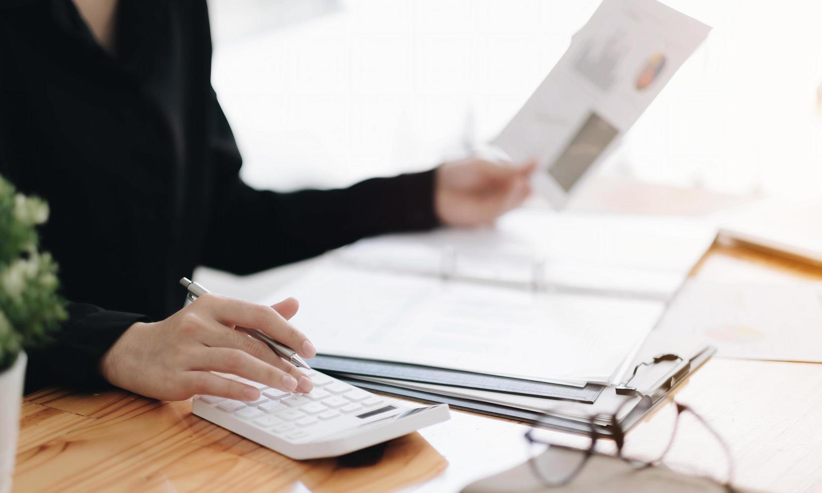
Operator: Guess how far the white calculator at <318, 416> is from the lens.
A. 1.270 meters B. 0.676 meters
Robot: B
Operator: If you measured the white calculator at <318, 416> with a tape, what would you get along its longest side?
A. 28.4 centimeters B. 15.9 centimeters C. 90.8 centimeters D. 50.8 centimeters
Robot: B
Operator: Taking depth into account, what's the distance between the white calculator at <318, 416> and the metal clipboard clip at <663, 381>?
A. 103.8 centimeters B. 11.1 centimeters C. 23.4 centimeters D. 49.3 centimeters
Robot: C
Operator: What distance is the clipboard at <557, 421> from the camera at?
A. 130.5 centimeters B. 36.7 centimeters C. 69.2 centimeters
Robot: C
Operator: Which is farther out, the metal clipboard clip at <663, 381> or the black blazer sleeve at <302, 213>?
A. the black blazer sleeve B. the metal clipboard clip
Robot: A
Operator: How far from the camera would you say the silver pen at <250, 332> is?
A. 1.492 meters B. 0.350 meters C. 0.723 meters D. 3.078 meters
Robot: C
